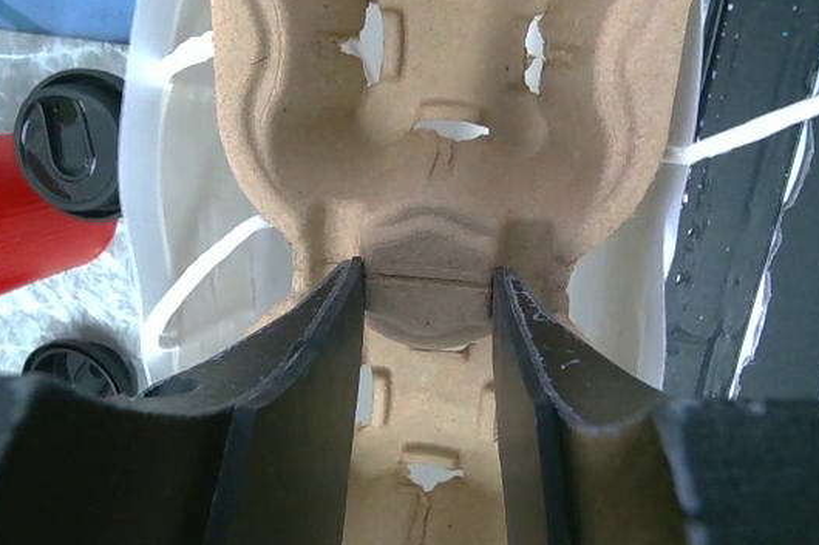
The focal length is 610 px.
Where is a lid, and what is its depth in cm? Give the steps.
Pixel: (68, 118)
Edge pixels: (66, 211), (68, 71)
Size in the image = sqrt((68 - 66)^2 + (211 - 71)^2) = 140 px
Actual size: about 7.9 cm
Distance from the camera = focal length * actual size / size in the image = 610 * 7.9 / 140 = 34.4 cm
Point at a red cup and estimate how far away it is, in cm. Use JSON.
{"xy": [20, 241], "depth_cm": 36.9}
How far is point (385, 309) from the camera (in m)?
0.147
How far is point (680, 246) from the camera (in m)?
0.401
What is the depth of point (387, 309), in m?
0.147
